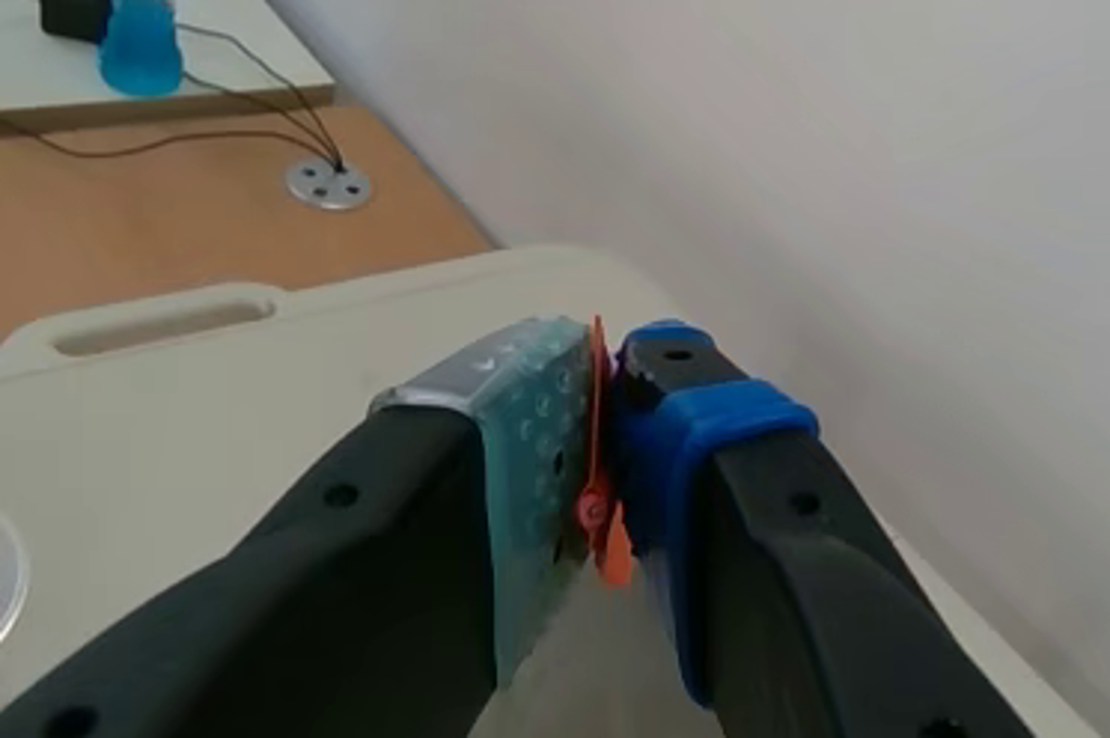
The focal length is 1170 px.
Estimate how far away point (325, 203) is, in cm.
100.2
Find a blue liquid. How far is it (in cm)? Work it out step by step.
Pixel: (144, 63)
Endpoints: (102, 43), (177, 43)
Span in the image = 177 - 102 = 75 px
Actual span ≈ 6.1 cm
Distance = focal length * actual span / span in the image = 1170 * 6.1 / 75 = 95.2 cm
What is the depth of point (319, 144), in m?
1.065
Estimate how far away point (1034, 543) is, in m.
0.713
